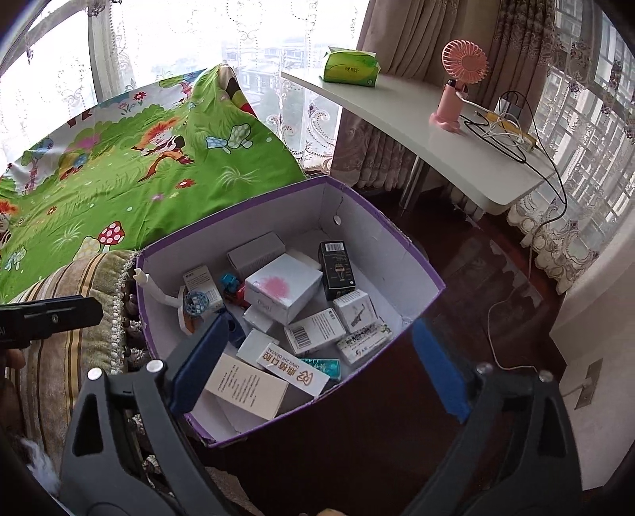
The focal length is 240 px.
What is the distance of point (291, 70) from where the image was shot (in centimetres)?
57.9

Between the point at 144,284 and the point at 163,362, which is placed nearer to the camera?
the point at 163,362

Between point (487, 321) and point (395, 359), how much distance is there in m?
0.563

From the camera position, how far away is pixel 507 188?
26.4 cm

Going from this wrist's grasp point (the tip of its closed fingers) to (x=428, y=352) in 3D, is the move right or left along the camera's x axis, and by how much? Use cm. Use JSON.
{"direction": "right", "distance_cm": 4.4}

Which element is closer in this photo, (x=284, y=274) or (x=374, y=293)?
(x=284, y=274)

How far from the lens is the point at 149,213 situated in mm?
293

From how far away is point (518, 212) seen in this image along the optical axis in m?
1.082

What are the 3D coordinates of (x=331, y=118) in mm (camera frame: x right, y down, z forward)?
(44, -561, 969)

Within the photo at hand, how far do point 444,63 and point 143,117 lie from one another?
2.439ft

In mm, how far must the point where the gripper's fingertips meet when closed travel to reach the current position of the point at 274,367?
160

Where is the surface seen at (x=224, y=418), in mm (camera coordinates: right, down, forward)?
(-116, 205, 221)

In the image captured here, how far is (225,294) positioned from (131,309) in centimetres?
14.3

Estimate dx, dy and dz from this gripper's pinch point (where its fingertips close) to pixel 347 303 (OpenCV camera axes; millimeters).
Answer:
(33, 38, 183)

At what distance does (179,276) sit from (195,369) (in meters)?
0.290

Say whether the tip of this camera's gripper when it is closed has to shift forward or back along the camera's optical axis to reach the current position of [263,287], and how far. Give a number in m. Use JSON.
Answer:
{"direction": "forward", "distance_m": 0.148}

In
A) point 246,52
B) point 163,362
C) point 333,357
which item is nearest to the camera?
point 163,362

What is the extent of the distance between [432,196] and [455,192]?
0.179m

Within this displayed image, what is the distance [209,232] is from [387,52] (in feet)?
2.830

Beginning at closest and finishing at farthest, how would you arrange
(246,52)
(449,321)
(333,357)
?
(333,357) < (246,52) < (449,321)

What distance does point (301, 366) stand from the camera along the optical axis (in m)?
0.248

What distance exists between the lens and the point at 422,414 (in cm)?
70.3

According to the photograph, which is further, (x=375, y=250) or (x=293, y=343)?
(x=375, y=250)

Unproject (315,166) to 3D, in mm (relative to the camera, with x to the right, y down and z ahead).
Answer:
(-29, -379, 1112)

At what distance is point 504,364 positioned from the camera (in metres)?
0.813

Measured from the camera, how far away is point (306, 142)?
3.259 ft

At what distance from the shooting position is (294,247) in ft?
1.361
